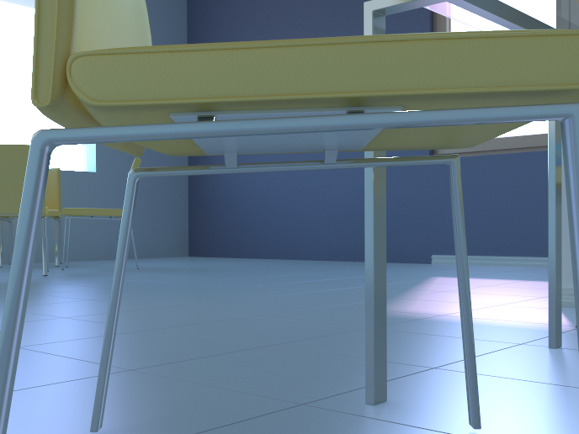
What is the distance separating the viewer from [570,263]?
7.43 ft

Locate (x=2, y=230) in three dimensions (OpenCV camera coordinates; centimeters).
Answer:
(-190, 9, 491)

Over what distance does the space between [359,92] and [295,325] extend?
4.56ft

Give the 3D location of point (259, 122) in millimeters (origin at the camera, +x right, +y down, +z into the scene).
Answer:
(-21, -66, 523)

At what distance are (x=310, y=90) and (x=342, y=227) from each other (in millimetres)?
5081

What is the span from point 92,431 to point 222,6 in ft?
19.6

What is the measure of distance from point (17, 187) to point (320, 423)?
11.1 ft

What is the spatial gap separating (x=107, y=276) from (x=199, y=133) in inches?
139

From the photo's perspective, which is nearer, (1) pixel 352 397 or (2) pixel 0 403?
(2) pixel 0 403

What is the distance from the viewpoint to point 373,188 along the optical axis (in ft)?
3.35

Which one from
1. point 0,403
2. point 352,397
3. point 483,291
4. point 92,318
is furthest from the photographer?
point 483,291

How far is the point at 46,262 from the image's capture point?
397cm

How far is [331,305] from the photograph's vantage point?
235 centimetres

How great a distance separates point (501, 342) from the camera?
158cm

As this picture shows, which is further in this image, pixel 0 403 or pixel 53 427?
pixel 53 427

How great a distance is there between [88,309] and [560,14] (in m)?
1.61

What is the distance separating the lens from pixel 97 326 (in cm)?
186

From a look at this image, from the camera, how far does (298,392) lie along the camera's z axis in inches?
43.4

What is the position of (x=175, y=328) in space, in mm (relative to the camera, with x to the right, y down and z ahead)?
(-281, 274, 1824)

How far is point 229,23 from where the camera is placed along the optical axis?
6.41 meters

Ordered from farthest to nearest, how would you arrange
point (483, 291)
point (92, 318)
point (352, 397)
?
point (483, 291)
point (92, 318)
point (352, 397)

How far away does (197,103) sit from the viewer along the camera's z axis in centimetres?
53
